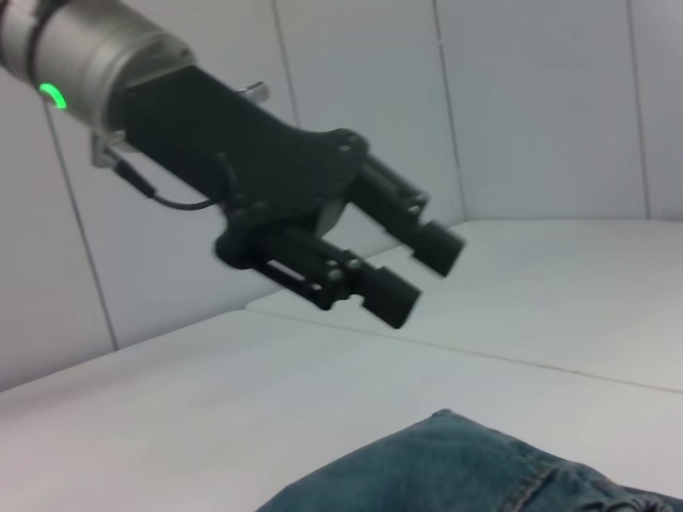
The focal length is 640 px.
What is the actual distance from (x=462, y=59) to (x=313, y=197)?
1.014 m

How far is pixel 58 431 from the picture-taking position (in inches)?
26.09

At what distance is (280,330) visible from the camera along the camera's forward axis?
873mm

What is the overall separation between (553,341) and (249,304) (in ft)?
1.727

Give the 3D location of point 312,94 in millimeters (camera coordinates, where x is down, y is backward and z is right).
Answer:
(-275, -1087, -60)

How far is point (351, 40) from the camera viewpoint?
3.702 feet

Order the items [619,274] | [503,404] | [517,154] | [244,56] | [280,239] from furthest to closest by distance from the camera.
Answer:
1. [517,154]
2. [244,56]
3. [619,274]
4. [503,404]
5. [280,239]

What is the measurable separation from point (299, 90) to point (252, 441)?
2.209 ft

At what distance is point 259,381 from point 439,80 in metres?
0.792

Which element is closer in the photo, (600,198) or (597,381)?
(597,381)

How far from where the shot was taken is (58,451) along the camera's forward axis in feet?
2.005

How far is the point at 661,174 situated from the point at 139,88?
96.6cm

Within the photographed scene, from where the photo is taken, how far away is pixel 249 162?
312 millimetres

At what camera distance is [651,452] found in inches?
17.05

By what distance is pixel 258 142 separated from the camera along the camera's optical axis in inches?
12.50

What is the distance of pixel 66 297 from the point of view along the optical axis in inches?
34.57

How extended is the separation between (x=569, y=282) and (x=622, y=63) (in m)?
0.425

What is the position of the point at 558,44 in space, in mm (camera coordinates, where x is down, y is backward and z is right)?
(-363, -1107, 357)

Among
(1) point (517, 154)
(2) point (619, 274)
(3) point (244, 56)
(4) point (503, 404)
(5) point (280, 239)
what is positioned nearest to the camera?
(5) point (280, 239)

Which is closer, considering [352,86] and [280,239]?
[280,239]

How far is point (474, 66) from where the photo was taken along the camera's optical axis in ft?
4.024

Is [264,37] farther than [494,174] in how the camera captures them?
No

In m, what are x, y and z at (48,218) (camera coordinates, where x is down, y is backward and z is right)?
(-0.052, -0.856, -0.393)
